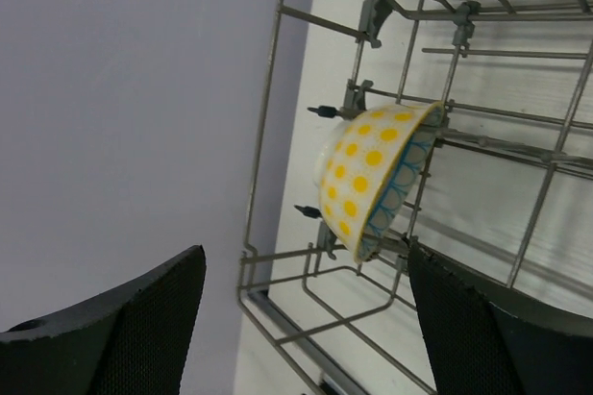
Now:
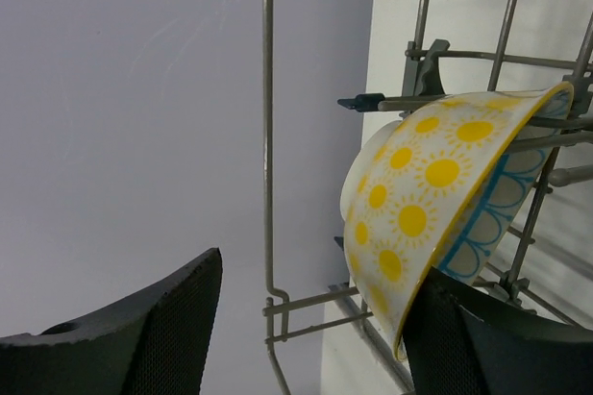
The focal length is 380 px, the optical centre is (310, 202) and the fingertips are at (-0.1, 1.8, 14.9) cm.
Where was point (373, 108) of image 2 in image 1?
[330, 114]
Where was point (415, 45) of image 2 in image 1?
[352, 81]
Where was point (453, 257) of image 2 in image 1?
[373, 216]
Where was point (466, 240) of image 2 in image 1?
[381, 207]
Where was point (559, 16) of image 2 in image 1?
[431, 78]
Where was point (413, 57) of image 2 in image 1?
[351, 88]
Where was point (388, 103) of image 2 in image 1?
[340, 112]
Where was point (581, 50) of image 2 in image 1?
[443, 93]
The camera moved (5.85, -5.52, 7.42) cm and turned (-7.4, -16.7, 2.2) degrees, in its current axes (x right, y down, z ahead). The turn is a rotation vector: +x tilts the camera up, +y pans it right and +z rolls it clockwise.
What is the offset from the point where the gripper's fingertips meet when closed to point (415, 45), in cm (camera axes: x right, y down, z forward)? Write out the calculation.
Match in image 1: (352, 81)
Lens distortion: small
With the camera's turn undone = (352, 81) rotated by (7.4, 16.7, -2.2) degrees = (471, 7)
Disparity in x = 471 - 415 = 56 px
Pixels from centre = 471 - 310 = 161 px
Depth = (focal length * move right - pixels from centre * move ahead) / disparity = (380 * 5.85 - 161 * 7.42) / 56 = (2223 - 1194.62) / 56 = 1028.38 / 56 = 18.4 cm
Right of the camera = (x - centre x) * depth / focal length = (415 - 310) * 18.4 / 380 = 5.1 cm
Down from the camera = (y - centre y) * depth / focal length = (45 - 202) * 18.4 / 380 = -7.6 cm
Offset = (right, down, depth) - fingertips = (5.1, -7.6, 18.4) - (-0.1, 1.8, 14.9) = (5.2, -9.4, 3.5) cm
Between the fingers? no
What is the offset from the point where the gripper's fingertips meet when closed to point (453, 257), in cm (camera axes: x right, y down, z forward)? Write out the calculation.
Match in image 1: (373, 216)
Lens distortion: small
With the camera's turn undone = (373, 216) rotated by (7.4, 16.7, -2.2) degrees = (497, 160)
Disparity in y = 160 - 257 = -97 px
Pixels from centre = 160 - 202 = -42 px
Depth = (focal length * move down - pixels from centre * move ahead) / disparity = (380 * (-5.52) - (-42) * 7.42) / (-97) = (-2097.6 - (-311.64)) / (-97) = -1785.96 / (-97) = 18.4 cm
Right of the camera = (x - centre x) * depth / focal length = (453 - 310) * 18.4 / 380 = 6.9 cm
Down from the camera = (y - centre y) * depth / focal length = (257 - 202) * 18.4 / 380 = 2.7 cm
Offset = (right, down, depth) - fingertips = (6.9, 2.7, 18.4) - (-0.1, 1.8, 14.9) = (7.0, 0.9, 3.5) cm
Between the fingers? no
